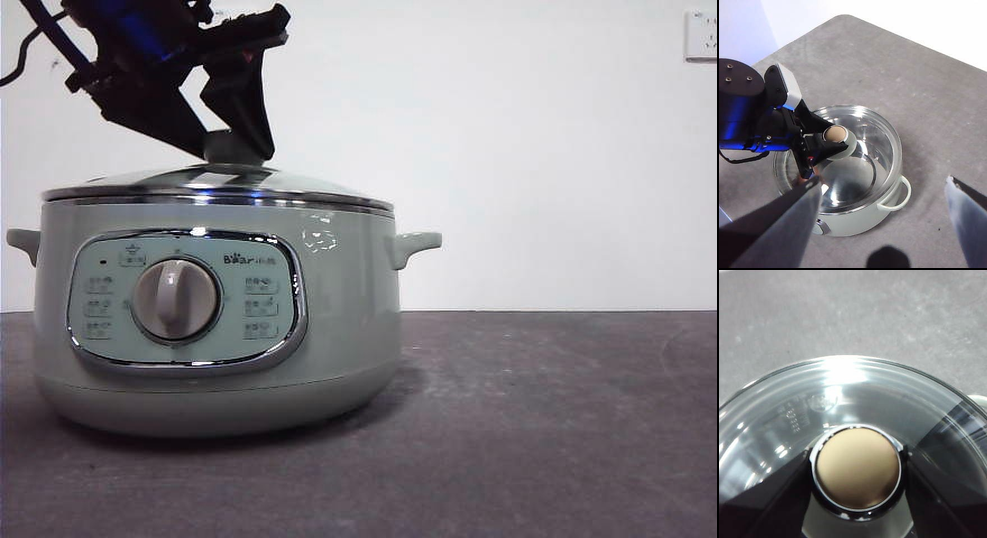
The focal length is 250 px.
**Question:** you're the gripper. is the lid at pixel (874, 140) less than 30 inches from your fingertips?
1: Yes
2: No
**Answer:** 1: Yes

**Question:** How far is the pot at pixel (869, 220) from the end effector fingertips?
1: 6.9 inches
2: 3.4 inches
3: 14.1 inches
4: 1.7 inches
**Answer:** 3: 14.1 inches

